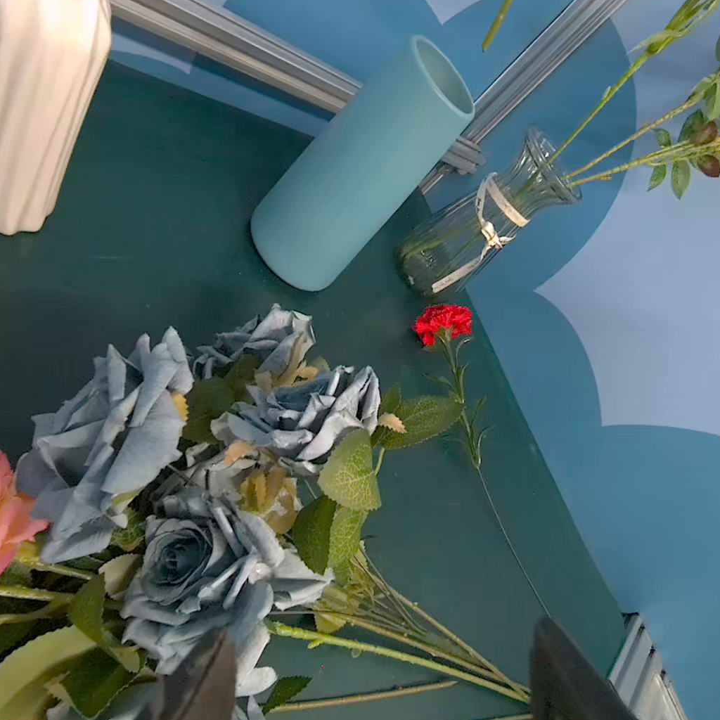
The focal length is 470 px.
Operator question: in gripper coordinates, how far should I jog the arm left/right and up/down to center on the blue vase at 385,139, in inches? Move the gripper 0.1 inches right and 2.6 inches up.
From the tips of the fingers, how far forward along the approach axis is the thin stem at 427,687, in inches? Roughly 6.4 inches ahead of the tips.
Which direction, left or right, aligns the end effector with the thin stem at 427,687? Right, I think.
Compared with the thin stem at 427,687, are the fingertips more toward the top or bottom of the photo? The fingertips are nearer the top of the photo than the thin stem at 427,687.
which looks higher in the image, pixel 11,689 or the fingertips In the image, the fingertips appear higher than pixel 11,689.
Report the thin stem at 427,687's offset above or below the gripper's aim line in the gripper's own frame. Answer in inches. The gripper's vertical error to the thin stem at 427,687, expressed in its own frame, is 11.6 inches down.
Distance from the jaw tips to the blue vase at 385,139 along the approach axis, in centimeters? It's 31.8 centimeters.
